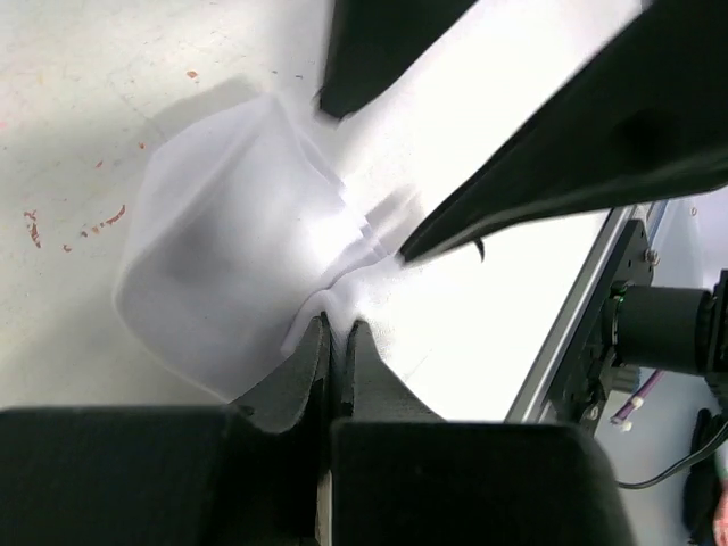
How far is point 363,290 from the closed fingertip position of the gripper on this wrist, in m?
0.014

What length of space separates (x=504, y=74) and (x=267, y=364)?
0.209m

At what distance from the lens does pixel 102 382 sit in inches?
4.74

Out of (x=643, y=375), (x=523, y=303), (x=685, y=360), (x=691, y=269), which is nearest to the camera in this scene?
(x=523, y=303)

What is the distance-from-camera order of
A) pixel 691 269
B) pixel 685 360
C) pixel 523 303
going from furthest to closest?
pixel 691 269
pixel 685 360
pixel 523 303

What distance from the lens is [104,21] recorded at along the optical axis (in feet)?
0.384

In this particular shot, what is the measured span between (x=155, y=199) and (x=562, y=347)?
0.909ft

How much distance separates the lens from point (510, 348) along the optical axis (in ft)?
0.871

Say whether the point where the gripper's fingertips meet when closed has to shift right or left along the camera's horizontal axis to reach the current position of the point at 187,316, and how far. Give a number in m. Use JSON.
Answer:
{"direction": "left", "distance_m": 0.046}

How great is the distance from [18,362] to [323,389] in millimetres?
79

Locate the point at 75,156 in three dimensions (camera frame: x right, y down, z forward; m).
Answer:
(-0.074, -0.031, 0.114)

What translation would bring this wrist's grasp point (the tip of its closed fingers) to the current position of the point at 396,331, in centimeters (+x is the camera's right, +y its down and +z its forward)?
(1.8, 0.2, 0.9)

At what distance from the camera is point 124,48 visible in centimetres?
12.1

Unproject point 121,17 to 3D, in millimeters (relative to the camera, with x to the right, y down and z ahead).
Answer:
(-66, -70, 120)

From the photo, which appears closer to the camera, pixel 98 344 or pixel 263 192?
pixel 98 344

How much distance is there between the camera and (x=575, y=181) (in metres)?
0.067

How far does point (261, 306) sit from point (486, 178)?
0.090 meters

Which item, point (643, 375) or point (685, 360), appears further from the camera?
point (643, 375)

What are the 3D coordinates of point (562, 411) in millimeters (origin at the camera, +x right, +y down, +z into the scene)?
(135, 91, 298)

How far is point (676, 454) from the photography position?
21.22 inches

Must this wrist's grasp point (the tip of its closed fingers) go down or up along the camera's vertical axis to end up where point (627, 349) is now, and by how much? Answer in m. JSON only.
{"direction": "down", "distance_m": 0.037}

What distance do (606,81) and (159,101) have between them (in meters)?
0.118

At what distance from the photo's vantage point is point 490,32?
240 millimetres

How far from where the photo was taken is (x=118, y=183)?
0.122 m

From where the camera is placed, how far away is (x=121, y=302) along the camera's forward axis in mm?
122

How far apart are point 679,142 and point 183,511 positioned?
0.062m

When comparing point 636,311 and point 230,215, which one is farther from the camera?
point 636,311
